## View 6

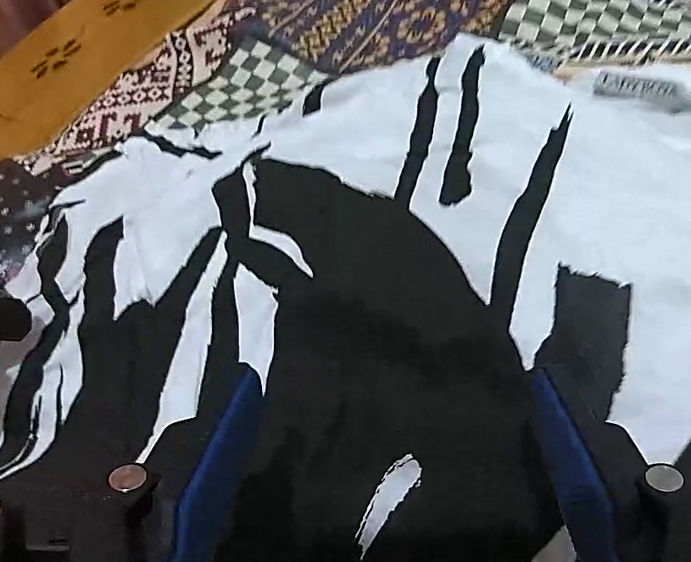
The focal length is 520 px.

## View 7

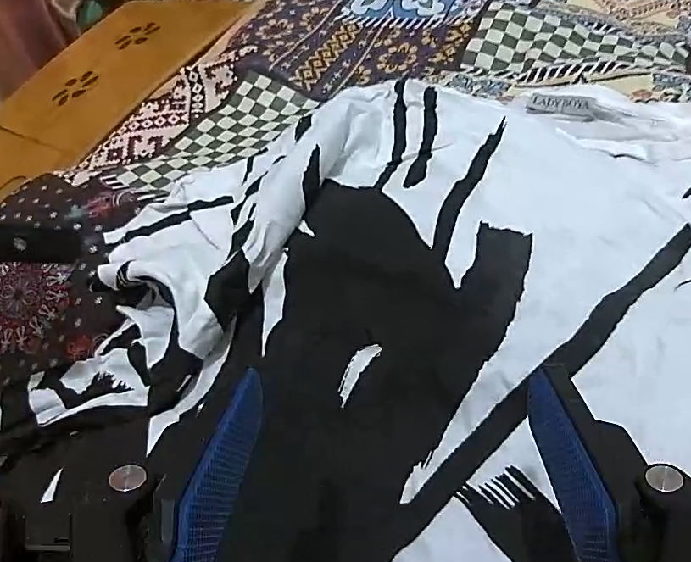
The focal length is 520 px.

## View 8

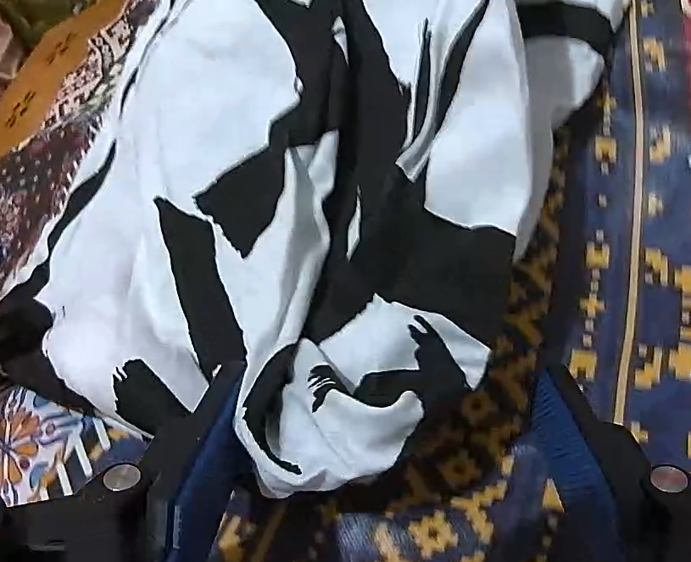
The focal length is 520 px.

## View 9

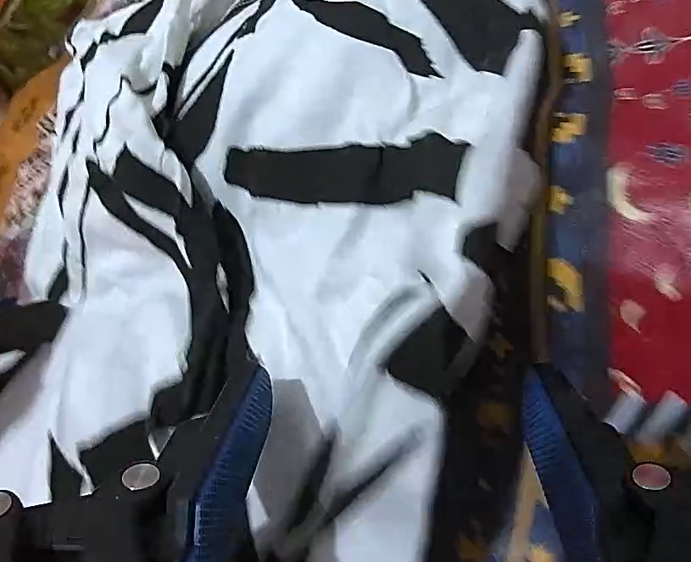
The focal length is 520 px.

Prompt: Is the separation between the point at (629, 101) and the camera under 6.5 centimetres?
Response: no

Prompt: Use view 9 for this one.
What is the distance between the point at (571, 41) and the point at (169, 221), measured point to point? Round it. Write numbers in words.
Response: fourteen centimetres

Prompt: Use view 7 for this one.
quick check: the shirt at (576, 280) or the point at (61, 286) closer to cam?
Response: the shirt at (576, 280)

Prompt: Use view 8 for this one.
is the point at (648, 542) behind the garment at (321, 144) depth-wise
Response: no

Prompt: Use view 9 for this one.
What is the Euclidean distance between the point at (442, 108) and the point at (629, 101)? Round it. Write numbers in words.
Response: five centimetres

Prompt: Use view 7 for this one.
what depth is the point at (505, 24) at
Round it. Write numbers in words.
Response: forty-three centimetres

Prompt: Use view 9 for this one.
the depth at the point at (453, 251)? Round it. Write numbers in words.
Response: ten centimetres

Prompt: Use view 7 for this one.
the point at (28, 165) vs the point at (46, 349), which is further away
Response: the point at (28, 165)

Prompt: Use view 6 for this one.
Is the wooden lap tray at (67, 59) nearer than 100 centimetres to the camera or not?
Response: yes

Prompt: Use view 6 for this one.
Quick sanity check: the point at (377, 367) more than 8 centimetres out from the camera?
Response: yes

